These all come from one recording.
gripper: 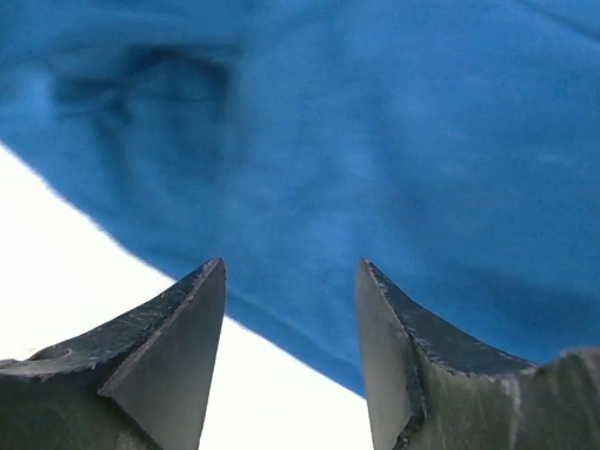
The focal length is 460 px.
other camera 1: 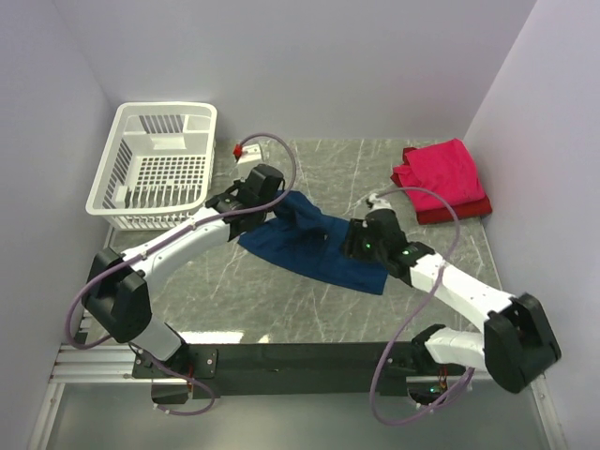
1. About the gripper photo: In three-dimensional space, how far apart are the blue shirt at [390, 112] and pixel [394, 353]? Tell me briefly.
Just about 5.6 inches.
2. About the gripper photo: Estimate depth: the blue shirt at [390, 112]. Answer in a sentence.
That's 8.0 inches.
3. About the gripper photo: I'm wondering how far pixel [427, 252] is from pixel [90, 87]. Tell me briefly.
Somewhere around 7.8 inches.
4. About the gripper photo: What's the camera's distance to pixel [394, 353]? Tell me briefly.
Roughly 3.3 inches.
